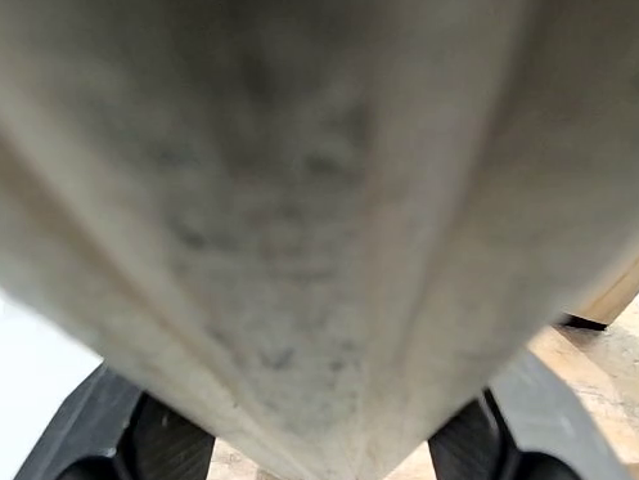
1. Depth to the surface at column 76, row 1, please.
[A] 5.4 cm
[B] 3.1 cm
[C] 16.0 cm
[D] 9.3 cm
[B] 3.1 cm
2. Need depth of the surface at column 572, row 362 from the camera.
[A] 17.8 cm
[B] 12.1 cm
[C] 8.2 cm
[A] 17.8 cm
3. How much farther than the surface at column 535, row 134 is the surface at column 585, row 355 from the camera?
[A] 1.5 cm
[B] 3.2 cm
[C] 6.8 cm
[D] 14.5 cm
[D] 14.5 cm
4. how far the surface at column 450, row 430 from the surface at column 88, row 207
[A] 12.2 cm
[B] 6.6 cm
[B] 6.6 cm
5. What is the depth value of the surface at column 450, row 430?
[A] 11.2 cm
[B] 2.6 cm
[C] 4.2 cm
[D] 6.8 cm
[D] 6.8 cm
